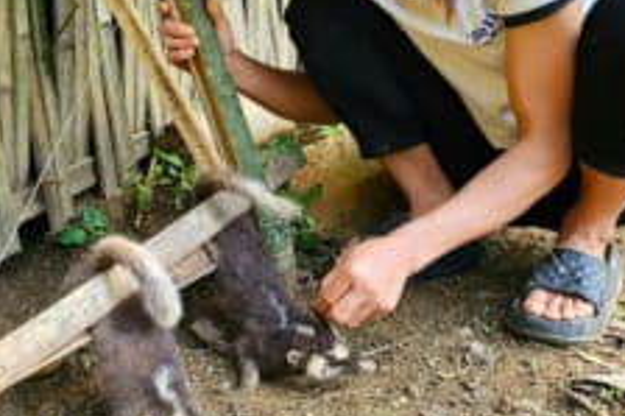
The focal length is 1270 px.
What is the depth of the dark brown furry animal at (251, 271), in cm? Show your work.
Endpoints: (211, 171), (308, 383)
True span ≈ 34.9 cm
Apparent span = sqrt((308 - 211)^2 + (383 - 171)^2) = 233 px
Distance = focal length * true span / apparent span = 1270 * 34.9 / 233 = 190.2 cm
